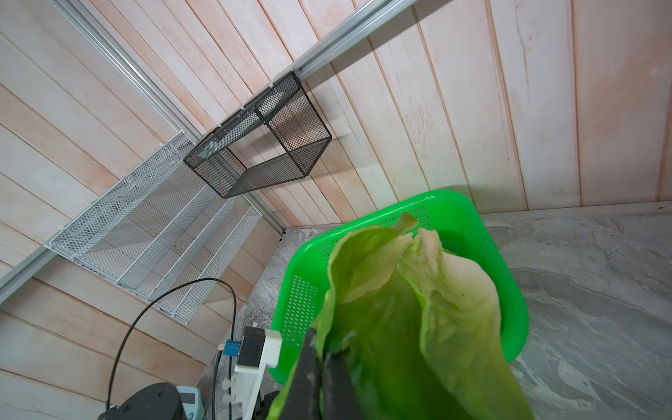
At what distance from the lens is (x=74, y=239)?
475 mm

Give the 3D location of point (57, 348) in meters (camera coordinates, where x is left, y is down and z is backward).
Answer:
(0.547, 0.273, -0.485)

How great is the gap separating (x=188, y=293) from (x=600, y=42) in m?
0.82

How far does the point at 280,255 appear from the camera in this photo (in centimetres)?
78.2

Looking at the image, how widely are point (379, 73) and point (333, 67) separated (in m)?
0.08

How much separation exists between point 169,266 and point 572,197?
32.87 inches

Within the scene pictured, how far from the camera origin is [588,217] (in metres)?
0.34

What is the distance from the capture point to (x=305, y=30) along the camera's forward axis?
38.3 cm

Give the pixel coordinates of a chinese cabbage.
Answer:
(417, 319)

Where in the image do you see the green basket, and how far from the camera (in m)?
[471,218], 0.343 m

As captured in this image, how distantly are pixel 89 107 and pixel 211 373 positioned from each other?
0.67m

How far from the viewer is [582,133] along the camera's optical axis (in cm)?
31.7

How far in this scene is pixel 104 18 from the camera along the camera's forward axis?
53.9 centimetres

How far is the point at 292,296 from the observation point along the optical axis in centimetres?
48.7

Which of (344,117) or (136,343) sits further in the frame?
(136,343)

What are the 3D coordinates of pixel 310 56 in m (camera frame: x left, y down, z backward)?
(0.018, -0.218, -0.366)

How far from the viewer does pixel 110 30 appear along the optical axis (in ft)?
1.80

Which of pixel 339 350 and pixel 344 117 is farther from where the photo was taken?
pixel 344 117

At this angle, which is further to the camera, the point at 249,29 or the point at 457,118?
the point at 249,29
